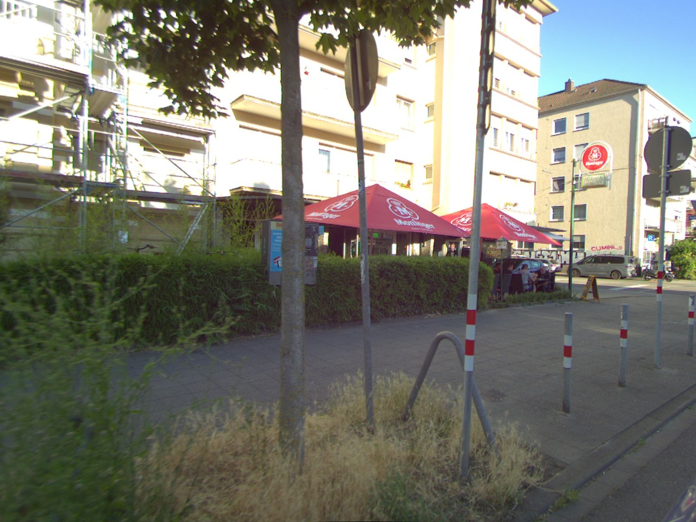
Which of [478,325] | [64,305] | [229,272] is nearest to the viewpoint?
[64,305]

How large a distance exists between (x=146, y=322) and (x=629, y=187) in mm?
41100

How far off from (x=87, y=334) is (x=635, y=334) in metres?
9.00

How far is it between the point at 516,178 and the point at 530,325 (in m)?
15.4

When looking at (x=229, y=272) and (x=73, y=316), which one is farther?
(x=229, y=272)

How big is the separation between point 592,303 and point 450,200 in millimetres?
7681

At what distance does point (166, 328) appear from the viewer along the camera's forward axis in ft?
20.2

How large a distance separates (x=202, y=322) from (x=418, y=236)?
1453cm

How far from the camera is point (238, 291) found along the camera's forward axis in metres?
6.70

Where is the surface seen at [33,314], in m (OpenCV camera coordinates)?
(-3.68, 0.60, 5.24)

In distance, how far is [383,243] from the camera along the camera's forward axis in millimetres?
21755

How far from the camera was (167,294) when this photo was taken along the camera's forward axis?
239 inches

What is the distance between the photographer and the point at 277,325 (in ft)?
23.8

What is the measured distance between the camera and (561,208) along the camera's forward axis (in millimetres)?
41396

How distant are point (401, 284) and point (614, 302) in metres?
8.62

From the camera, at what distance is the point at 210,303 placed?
6497mm

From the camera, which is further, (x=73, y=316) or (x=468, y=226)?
(x=468, y=226)

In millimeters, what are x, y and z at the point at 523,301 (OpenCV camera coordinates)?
(4887, 1081, 11777)

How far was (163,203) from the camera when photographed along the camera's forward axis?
13.4m

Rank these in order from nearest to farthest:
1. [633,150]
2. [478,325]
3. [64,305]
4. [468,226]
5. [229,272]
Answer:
1. [64,305]
2. [229,272]
3. [478,325]
4. [468,226]
5. [633,150]

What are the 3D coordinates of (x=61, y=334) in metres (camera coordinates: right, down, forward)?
(-3.46, 0.86, 5.42)

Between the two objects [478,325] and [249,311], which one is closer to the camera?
[249,311]

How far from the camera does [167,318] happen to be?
6093mm
